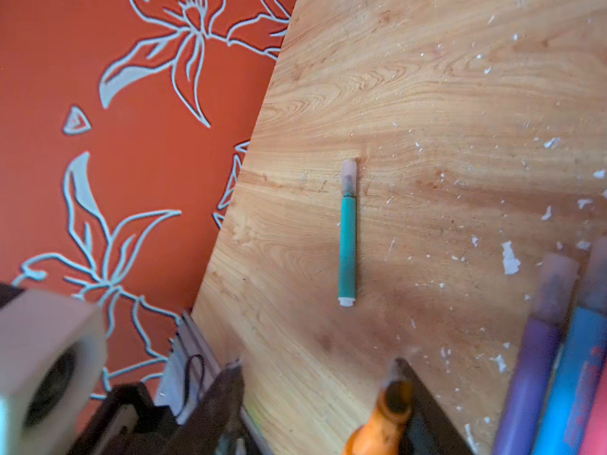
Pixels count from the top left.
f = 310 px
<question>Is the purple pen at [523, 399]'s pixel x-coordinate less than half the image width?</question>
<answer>No</answer>
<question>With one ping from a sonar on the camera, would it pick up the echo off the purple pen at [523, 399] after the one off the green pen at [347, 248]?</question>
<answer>No</answer>
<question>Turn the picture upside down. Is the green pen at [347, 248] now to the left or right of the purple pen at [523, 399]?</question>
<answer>Right</answer>
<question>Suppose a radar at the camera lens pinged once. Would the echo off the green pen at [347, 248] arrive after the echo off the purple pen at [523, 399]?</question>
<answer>Yes</answer>
